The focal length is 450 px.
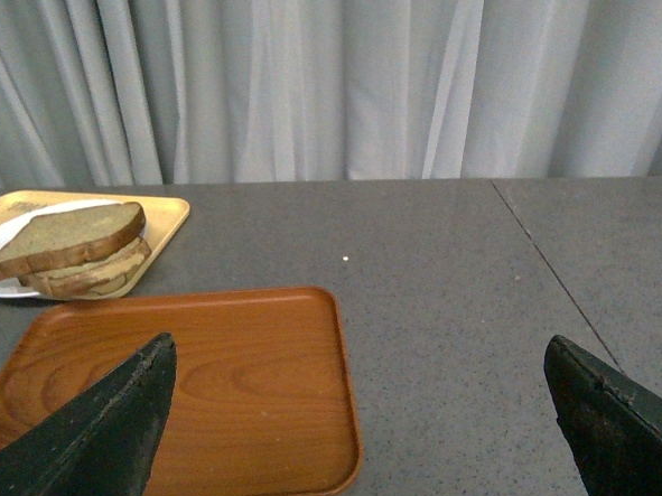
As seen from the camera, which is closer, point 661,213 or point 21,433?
point 21,433

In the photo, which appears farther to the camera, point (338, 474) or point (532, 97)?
point (532, 97)

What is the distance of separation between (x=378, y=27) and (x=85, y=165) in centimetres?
50.1

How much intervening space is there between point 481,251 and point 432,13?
1.012ft

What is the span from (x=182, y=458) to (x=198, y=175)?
0.492 metres

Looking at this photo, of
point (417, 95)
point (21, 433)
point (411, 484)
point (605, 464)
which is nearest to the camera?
point (605, 464)

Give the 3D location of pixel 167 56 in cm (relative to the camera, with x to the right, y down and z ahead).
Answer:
(-22.7, -26.6, 61.1)

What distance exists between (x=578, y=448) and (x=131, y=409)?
0.086m

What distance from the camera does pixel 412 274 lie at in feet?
1.689

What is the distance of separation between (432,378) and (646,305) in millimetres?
264

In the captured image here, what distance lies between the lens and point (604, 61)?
2.073ft

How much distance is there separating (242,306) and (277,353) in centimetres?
8.0

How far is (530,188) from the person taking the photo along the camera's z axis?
0.707 metres

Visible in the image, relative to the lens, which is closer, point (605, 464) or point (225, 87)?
point (605, 464)

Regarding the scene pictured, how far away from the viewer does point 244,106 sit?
636mm

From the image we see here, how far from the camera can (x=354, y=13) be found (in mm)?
574

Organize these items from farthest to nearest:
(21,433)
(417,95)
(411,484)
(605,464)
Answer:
1. (417,95)
2. (21,433)
3. (411,484)
4. (605,464)

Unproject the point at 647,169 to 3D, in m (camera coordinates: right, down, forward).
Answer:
(0.526, -0.130, 0.741)

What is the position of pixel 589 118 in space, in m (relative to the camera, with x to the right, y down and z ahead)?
(0.393, -0.198, 0.678)

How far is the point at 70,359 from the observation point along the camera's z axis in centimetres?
40.5

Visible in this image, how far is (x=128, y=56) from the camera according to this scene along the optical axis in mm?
600

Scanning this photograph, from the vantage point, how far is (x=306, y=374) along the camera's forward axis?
15.42 inches

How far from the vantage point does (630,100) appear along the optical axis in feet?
2.108
